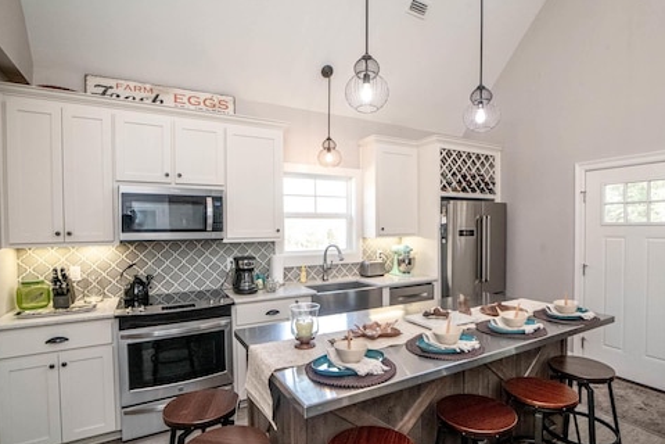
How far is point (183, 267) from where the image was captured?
3.53 metres

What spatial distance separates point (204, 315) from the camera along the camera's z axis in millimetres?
2959

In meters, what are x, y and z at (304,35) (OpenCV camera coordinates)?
(-0.26, -1.80, 3.71)

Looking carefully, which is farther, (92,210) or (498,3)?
(498,3)

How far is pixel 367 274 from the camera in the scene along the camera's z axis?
4.28 meters

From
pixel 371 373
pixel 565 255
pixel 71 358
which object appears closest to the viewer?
pixel 371 373

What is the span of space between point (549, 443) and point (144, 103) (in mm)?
3780

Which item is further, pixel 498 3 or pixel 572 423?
pixel 498 3

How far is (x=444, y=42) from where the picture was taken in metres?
4.22

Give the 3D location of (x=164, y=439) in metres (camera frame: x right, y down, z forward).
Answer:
(-1.26, 1.64, 2.73)

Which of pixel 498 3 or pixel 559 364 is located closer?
pixel 559 364

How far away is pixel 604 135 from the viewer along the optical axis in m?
3.62

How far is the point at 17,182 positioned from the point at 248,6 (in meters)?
2.29

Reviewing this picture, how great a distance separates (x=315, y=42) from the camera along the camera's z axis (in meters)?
3.78

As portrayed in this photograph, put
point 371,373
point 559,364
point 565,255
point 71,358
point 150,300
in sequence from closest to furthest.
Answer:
point 371,373 < point 559,364 < point 71,358 < point 150,300 < point 565,255

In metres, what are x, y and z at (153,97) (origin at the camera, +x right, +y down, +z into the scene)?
(-1.61, -1.11, 3.52)

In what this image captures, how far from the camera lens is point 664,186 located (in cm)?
319

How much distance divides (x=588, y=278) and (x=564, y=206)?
2.73 ft

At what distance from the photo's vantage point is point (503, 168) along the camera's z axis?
468 centimetres

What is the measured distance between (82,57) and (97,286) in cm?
192

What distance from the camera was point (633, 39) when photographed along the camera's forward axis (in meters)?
3.42

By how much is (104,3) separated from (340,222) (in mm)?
2893

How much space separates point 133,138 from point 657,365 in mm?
5102
